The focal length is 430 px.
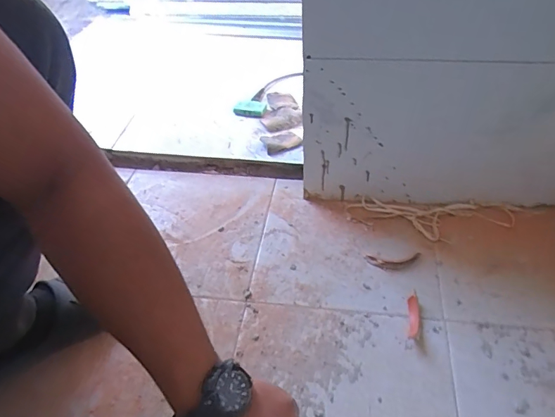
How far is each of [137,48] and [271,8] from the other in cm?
59.8

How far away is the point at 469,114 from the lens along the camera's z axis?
0.696m

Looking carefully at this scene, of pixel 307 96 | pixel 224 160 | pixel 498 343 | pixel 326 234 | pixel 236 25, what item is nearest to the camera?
pixel 498 343

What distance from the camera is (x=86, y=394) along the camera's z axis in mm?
588

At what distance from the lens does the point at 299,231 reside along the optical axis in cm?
78.9

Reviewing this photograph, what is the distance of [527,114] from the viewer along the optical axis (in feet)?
2.225

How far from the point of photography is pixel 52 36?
1.498ft

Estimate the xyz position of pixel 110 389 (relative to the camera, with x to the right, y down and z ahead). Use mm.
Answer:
(-224, 242, 588)

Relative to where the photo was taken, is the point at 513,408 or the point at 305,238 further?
the point at 305,238

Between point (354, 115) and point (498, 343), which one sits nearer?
point (498, 343)

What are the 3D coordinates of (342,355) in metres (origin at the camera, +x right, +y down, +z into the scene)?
(0.093, 0.208, 0.603)

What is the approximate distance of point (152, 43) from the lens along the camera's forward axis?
5.745 ft

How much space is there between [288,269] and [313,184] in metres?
0.192

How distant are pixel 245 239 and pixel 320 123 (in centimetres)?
24.6

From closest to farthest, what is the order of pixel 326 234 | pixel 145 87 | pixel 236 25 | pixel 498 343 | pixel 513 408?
pixel 513 408 → pixel 498 343 → pixel 326 234 → pixel 236 25 → pixel 145 87

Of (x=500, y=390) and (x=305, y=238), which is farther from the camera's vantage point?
(x=305, y=238)

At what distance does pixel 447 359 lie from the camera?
581 mm

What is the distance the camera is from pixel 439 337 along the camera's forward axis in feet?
2.020

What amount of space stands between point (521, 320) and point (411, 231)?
0.749 ft

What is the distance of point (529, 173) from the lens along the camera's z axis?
2.445 ft

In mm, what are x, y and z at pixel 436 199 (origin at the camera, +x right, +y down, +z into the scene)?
(307, -17, 814)

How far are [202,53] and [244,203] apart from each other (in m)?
1.063

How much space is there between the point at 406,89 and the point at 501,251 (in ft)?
1.065
